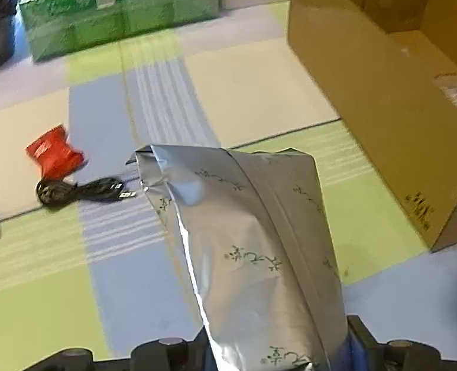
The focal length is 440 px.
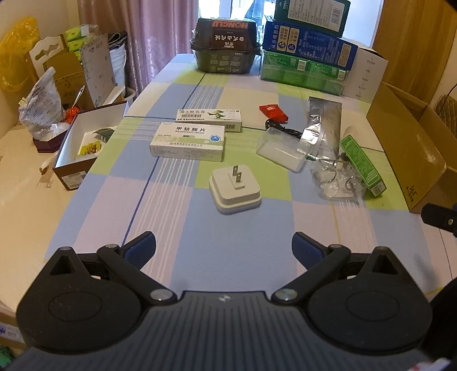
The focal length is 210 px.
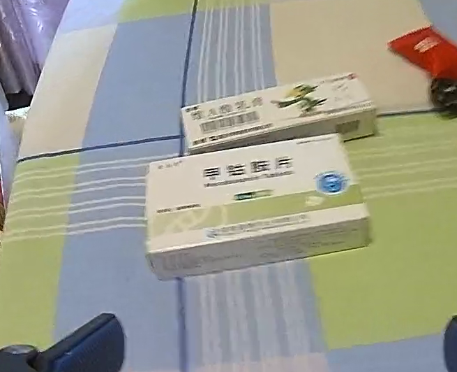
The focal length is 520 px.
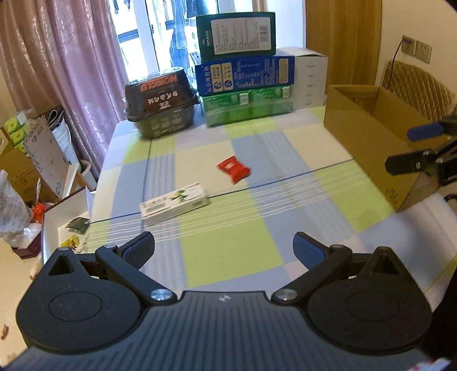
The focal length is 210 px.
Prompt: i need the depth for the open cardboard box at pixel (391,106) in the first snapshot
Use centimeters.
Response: Roughly 34.7 centimeters

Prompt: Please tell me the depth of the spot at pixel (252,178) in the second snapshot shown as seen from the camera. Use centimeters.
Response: Roughly 29.5 centimeters

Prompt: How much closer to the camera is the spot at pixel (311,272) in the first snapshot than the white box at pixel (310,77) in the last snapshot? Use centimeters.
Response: 44.5 centimeters

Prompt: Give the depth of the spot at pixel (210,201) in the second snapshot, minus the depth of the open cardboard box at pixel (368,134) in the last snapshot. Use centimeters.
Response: -7.3 centimeters

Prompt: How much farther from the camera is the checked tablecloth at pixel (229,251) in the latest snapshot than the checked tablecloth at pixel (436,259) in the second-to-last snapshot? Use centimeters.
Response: 5.3 centimeters

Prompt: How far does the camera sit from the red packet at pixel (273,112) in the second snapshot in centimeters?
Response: Roughly 43.6 centimeters

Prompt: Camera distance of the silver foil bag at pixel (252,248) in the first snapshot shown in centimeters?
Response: Roughly 11.7 centimeters

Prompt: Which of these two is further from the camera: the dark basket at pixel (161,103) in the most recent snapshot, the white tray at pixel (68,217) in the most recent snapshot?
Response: The white tray

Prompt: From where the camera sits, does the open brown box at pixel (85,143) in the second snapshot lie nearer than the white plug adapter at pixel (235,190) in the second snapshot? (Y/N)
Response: N

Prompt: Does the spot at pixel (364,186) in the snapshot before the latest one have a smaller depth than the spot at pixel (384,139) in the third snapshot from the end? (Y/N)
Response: Y

